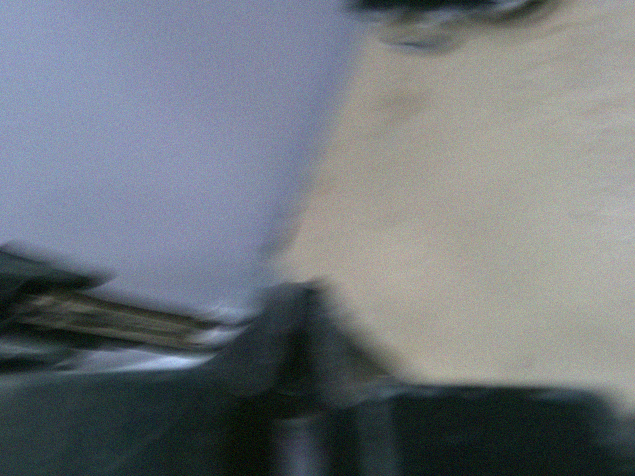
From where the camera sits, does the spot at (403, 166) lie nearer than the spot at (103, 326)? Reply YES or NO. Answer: NO
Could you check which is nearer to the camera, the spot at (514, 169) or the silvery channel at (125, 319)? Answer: silvery channel at (125, 319)
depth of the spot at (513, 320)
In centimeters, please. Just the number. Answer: 34.5
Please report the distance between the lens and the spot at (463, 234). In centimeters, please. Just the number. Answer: 40.2
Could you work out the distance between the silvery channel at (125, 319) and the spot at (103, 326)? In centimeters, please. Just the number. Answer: 1.1
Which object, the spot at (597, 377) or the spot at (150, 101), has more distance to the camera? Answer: spot at (150, 101)
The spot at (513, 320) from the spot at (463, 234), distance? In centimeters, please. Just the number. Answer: 9.2
